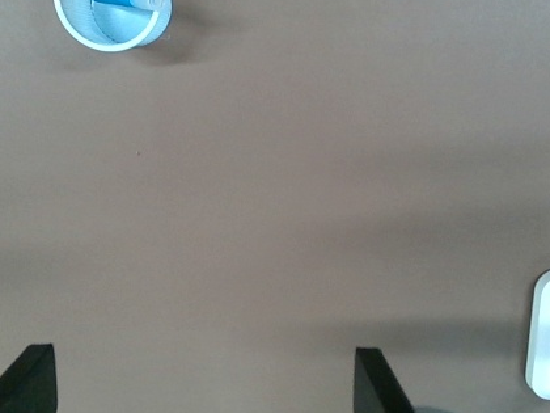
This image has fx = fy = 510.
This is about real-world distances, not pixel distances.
direct distance point (500,328)–point (109,41) - 54 centimetres
viewer distance to point (223,164) - 54 centimetres
depth to point (533,146) - 56 centimetres
point (409,81) observed depth - 53 centimetres
Euclidean point (223,164)–point (461,70) - 27 centimetres
distance from camera to point (109,41) - 46 centimetres
point (409,81)–point (460,46) distance - 6 centimetres
